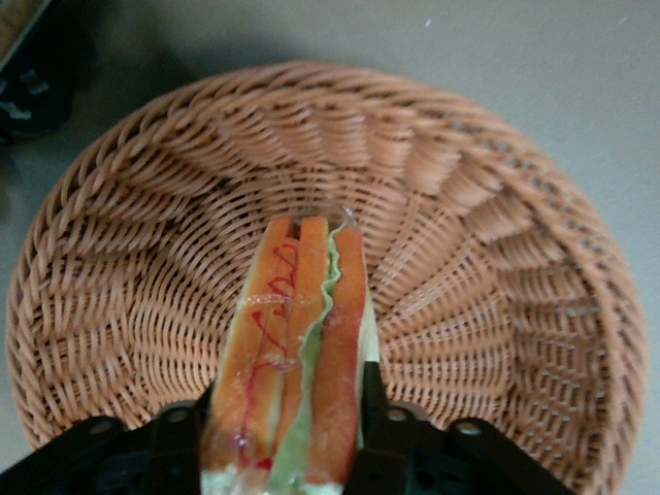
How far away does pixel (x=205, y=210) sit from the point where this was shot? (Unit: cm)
21.1 centimeters
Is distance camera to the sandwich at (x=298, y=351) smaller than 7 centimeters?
nope
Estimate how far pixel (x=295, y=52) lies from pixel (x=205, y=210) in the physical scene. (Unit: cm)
9.3 centimeters
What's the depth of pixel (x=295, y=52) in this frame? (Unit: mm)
199 millimeters
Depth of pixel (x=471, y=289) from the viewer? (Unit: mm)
208 millimeters
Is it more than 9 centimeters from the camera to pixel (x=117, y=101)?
yep
